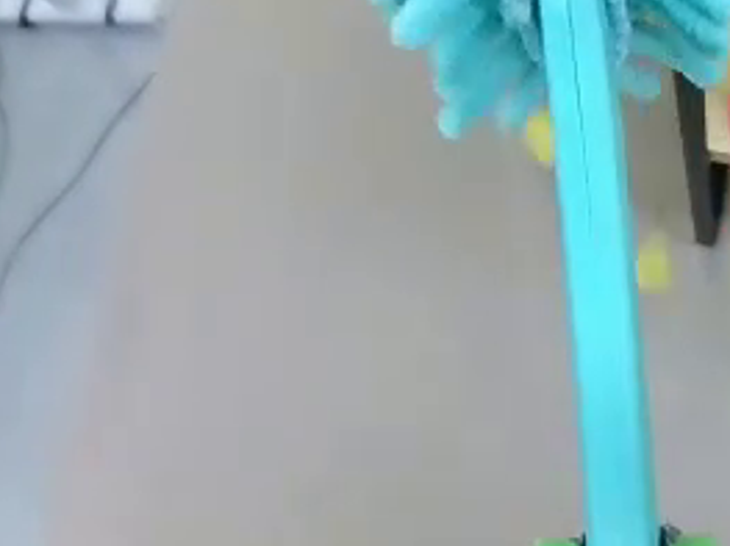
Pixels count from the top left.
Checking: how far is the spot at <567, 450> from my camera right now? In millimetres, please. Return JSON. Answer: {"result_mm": 570}
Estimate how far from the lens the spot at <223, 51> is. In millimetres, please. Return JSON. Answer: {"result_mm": 707}
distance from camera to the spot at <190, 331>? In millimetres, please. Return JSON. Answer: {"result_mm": 672}
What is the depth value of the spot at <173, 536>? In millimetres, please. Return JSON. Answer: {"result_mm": 649}
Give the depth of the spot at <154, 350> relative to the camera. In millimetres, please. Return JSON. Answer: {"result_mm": 680}
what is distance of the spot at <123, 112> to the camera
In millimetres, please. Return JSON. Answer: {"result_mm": 1810}
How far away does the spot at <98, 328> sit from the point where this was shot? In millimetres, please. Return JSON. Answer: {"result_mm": 699}
